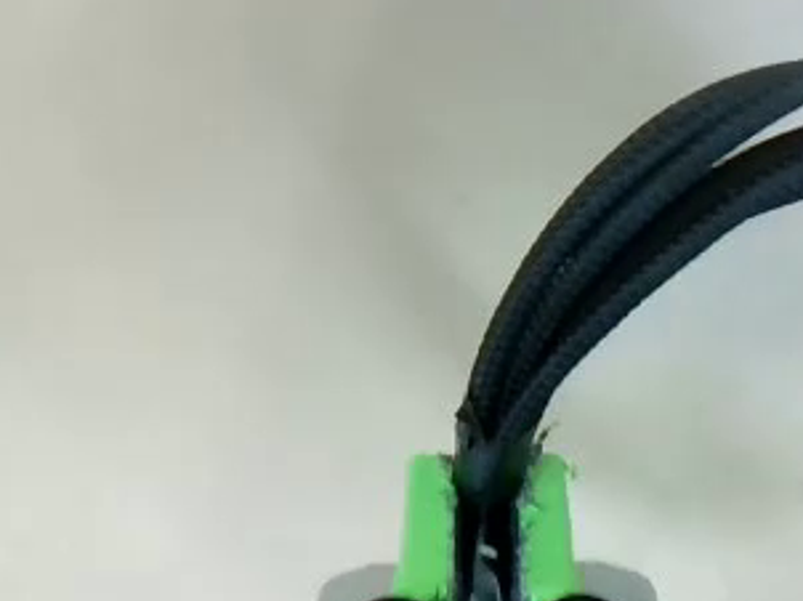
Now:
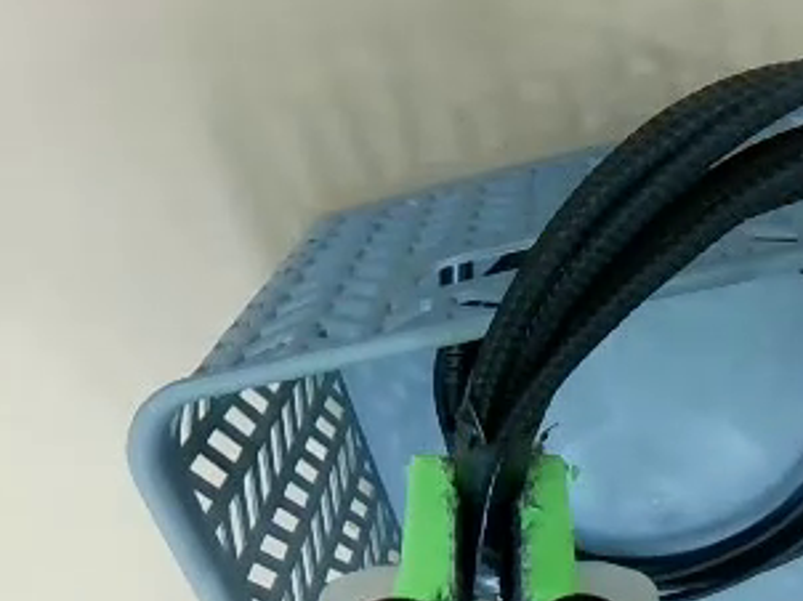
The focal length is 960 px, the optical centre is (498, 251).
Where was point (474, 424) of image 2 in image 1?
on the gripper
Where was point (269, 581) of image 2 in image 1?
out of view
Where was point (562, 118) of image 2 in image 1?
out of view
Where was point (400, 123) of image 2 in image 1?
out of view
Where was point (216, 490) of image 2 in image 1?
out of view
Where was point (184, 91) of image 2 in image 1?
out of view
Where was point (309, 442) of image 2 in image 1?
out of view
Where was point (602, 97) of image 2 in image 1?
out of view
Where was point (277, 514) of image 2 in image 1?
out of view
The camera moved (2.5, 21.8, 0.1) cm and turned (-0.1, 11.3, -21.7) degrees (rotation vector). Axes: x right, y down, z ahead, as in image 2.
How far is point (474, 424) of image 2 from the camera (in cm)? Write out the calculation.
Same point in image 1: it moves with the camera, so can't triangulate
Depth by eye ≈ 13.8 cm
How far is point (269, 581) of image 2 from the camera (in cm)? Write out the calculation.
Same point in image 1: out of view, so can't triangulate
Depth by eye ≈ 25.0 cm
